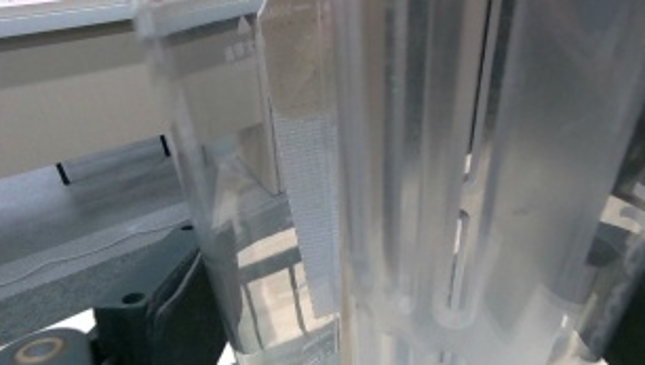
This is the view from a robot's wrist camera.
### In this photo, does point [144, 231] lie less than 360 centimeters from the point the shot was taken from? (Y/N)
Y

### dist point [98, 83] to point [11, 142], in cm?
About 27.7 centimeters, straight-line.

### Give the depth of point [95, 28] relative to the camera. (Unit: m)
Somewhere near 1.307 meters.

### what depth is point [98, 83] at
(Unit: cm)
The depth is 137.4 centimeters.

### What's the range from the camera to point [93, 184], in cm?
Maybe 193.8 centimeters.

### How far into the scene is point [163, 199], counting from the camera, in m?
1.793 meters or so.

